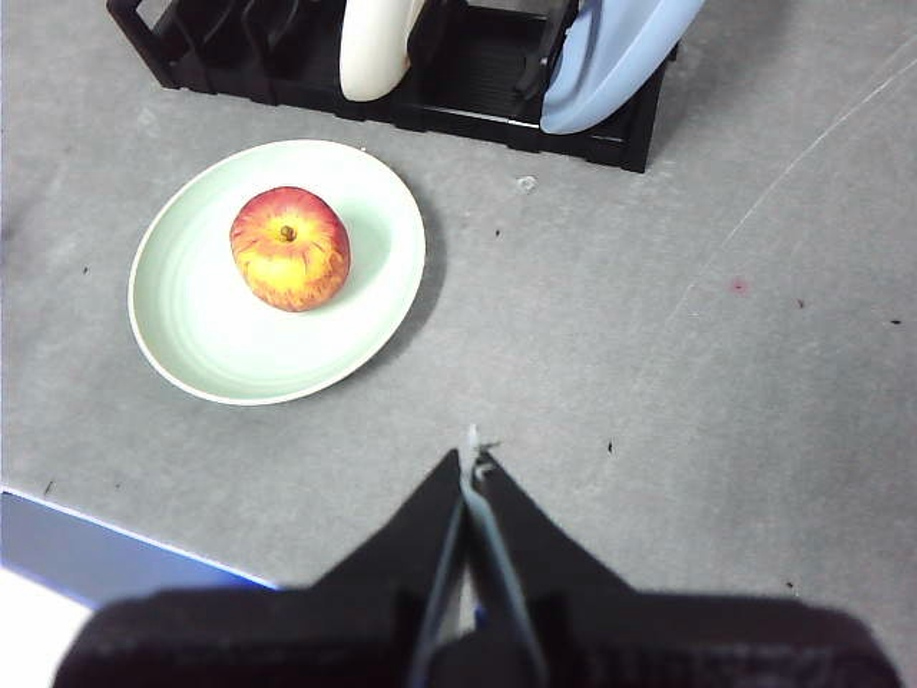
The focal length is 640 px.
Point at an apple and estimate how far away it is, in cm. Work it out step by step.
Pixel: (291, 244)
Edges: (263, 192), (320, 305)
Size in pixels = √((320 - 263)² + (305 - 192)²) = 127 px
Actual size ≈ 7.6 cm
Depth = focal length · actual size / size in pixels = 640 · 7.6 / 127 = 38.3 cm
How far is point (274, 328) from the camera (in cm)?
43.3
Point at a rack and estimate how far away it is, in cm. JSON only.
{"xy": [482, 60], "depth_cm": 50.4}
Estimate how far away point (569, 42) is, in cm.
47.9
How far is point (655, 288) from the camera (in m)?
0.413
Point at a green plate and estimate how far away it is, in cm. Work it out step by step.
Pixel: (234, 350)
Edges: (147, 358), (405, 187)
Size in pixels = √((405 - 147)² + (358 - 187)²) = 310 px
Actual size ≈ 20.0 cm
Depth = focal length · actual size / size in pixels = 640 · 20.0 / 310 = 41.3 cm
